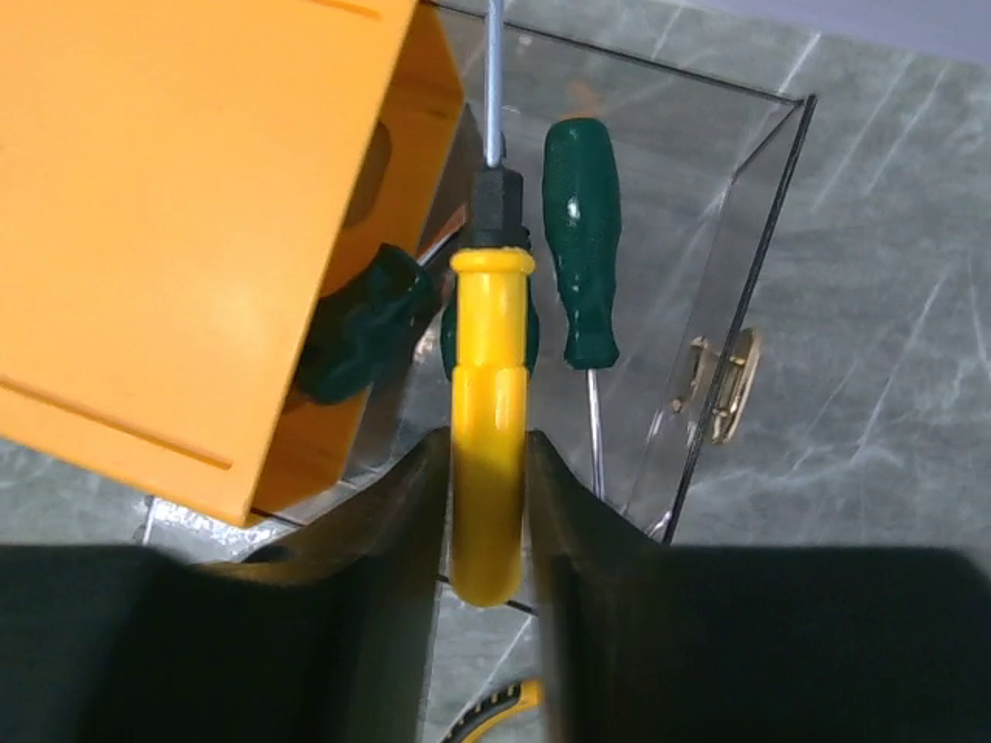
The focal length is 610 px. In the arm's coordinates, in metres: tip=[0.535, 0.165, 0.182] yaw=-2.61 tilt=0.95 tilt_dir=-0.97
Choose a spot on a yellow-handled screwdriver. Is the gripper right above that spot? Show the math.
Yellow-handled screwdriver: at (493, 420)
Spot straight below the gripper: (485, 443)
Error right in the image ~ 0.004 m
Error up in the image ~ 0.006 m
Image right, in the arm's axes = (cos(yaw), sin(yaw)) = (cos(-2.61), sin(-2.61)) = (-0.862, -0.507)
Image up, in the arm's axes = (-sin(yaw), cos(yaw)) = (0.507, -0.862)
Move = error right * image right + error up * image up = 0.004 * (-0.862, -0.507) + 0.006 * (0.507, -0.862) = (0.000, -0.007) m
New position = tip + move = (0.535, 0.165) + (0.000, -0.007) = (0.535, 0.158) m
Length of the move = sqrt(0.000**2 + (-0.007)**2) = 0.007 m
Lined up (within 0.02 m)? 0.007 < 0.02, so yes
